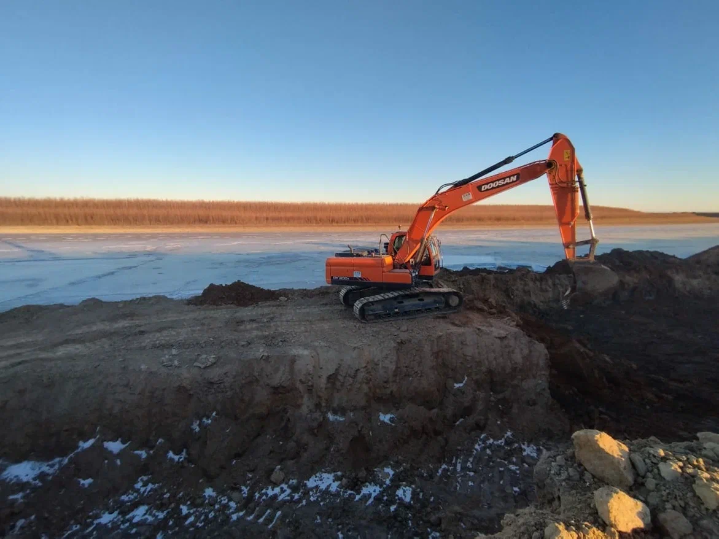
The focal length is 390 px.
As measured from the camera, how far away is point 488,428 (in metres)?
5.99

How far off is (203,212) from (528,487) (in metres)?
42.3

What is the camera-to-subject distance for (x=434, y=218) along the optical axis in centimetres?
853

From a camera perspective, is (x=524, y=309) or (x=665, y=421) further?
(x=524, y=309)

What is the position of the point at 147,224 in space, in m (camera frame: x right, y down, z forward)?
(-18.38, -3.86, 34.12)

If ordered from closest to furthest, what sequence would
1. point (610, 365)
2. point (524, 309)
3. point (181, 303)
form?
point (610, 365), point (181, 303), point (524, 309)

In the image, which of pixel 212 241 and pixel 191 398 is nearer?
pixel 191 398

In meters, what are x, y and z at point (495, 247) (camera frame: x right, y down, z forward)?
(7.40, -1.22, 21.34)

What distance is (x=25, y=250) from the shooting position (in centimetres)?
1853

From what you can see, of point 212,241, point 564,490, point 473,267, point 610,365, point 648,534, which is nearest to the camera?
point 648,534

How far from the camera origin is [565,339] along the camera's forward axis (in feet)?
26.9

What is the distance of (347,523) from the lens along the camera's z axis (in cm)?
454

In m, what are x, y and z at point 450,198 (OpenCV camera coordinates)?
(1.98, -1.54, 8.52)

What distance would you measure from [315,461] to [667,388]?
6.37 meters

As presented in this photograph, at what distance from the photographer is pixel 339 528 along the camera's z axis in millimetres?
4488

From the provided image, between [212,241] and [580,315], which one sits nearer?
[580,315]

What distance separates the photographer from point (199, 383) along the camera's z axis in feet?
19.0

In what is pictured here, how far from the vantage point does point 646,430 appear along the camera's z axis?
5.90 metres

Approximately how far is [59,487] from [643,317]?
42.0ft

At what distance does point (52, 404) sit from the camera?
17.7 ft

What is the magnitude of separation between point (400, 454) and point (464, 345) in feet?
7.31

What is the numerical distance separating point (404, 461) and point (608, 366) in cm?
464

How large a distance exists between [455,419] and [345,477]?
196 cm
